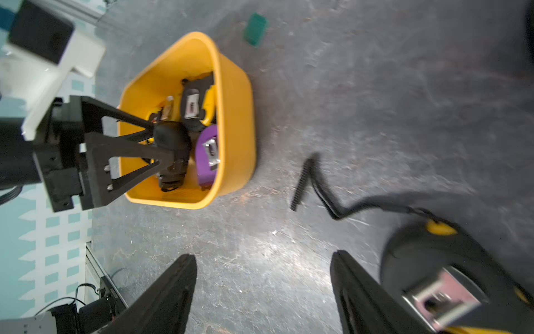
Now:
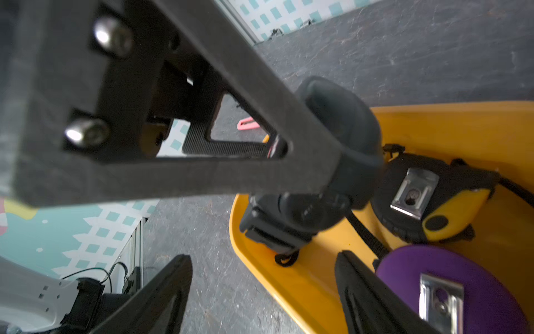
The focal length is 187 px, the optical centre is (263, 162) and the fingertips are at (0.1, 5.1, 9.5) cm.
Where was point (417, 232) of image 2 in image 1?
[200, 124]
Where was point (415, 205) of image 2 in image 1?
[194, 112]
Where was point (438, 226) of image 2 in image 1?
[205, 116]
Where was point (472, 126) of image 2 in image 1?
[193, 53]
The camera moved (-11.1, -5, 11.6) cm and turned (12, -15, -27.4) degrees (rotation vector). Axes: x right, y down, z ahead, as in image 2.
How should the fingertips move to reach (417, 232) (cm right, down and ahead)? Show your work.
Same point in image 1: (200, 124)
Lens distortion: small
With the camera's turn undone = (200, 124) rotated by (-12, 15, 27.4) degrees = (264, 151)
Parallax in x = 264 - 417 = -153 px
Pixels from centre = 264 - 263 = 1 px
Depth = (focal length · move right - pixels from centre · move ahead) / parallax = (187 · (-11.1) - 1 · 11.6) / (-153) = (-2075.7 - 11.6) / (-153) = -2087.3 / (-153) = 13.6 cm
Right of the camera ≈ 11.3 cm
Down from the camera ≈ 4.8 cm
Offset = (right, down, depth) - fingertips = (11.3, 4.8, 13.6) - (0.1, 5.1, 9.5) = (11.2, -0.3, 4.1) cm
If I closed now, would that point be between the fingertips? no
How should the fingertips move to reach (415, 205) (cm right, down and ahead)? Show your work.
Same point in image 1: (194, 112)
Lens distortion: small
With the camera's turn undone = (194, 112) rotated by (-12, 15, 27.4) degrees = (265, 140)
Parallax in x = 265 - 415 = -150 px
Pixels from centre = 265 - 263 = 2 px
Depth = (focal length · move right - pixels from centre · move ahead) / parallax = (187 · (-11.1) - 2 · 11.6) / (-150) = (-2075.7 - 23.2) / (-150) = -2098.9 / (-150) = 14.0 cm
Right of the camera ≈ 11.5 cm
Down from the camera ≈ 3.1 cm
Offset = (right, down, depth) - fingertips = (11.5, 3.1, 14.0) - (0.1, 5.1, 9.5) = (11.4, -2.0, 4.5) cm
If I closed now, would that point be between the fingertips? no
